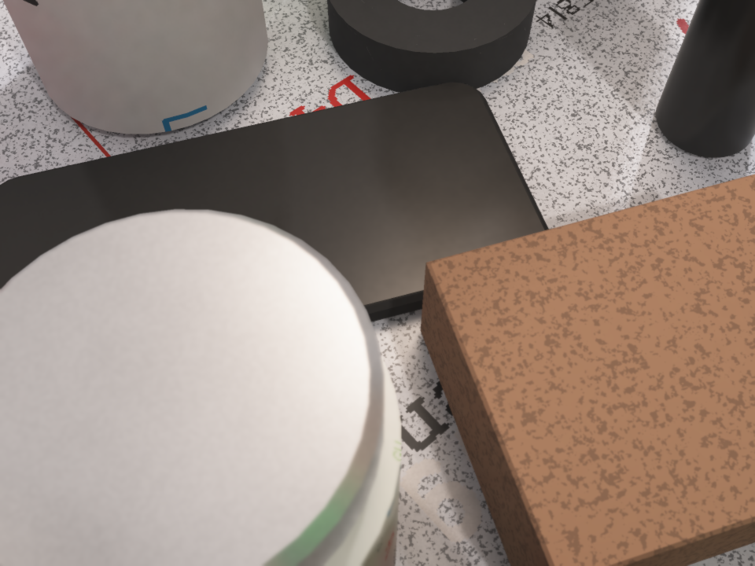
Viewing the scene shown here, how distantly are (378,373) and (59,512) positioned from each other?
0.142 ft

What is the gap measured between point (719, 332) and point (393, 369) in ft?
0.269

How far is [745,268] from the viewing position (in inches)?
7.77

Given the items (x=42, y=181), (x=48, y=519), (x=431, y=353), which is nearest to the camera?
(x=48, y=519)

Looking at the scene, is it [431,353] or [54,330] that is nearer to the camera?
[54,330]

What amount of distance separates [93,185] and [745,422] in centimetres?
18.6

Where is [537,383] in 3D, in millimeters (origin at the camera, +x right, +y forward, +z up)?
(35, 183, -22)

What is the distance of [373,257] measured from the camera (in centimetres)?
23.3

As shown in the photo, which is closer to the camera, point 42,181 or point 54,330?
point 54,330

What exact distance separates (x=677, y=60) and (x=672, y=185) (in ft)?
0.121

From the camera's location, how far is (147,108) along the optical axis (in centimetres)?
25.1

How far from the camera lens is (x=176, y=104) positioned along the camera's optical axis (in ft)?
0.829

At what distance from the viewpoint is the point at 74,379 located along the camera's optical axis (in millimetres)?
111

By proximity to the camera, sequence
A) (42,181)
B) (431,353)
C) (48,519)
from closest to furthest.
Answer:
(48,519) → (431,353) → (42,181)

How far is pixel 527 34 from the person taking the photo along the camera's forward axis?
11.03 inches

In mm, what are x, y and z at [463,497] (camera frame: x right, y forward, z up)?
(21, 206, -53)

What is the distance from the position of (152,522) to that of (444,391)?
0.413 ft

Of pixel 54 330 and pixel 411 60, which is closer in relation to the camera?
pixel 54 330

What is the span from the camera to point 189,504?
0.102 metres

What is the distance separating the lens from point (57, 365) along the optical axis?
0.112 metres

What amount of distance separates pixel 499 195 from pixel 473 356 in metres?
0.073

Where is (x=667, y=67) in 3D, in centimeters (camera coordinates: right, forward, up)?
(9.8, 28.2, 7.3)

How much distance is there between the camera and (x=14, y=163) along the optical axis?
262mm
